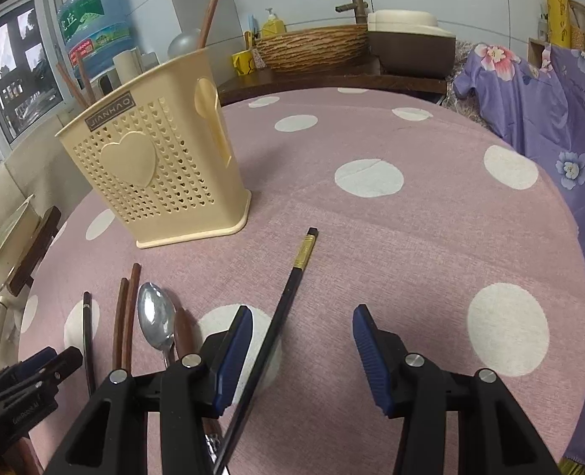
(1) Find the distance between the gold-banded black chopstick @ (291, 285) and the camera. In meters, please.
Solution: 0.176 m or so.
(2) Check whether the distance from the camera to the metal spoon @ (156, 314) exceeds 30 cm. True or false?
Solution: false
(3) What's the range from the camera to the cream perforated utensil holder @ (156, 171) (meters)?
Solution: Estimated at 0.180 m.
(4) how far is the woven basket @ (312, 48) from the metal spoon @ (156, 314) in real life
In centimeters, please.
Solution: The distance is about 72.7 cm.
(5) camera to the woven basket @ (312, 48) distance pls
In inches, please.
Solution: About 22.6 in.
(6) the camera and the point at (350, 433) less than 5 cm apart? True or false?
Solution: false
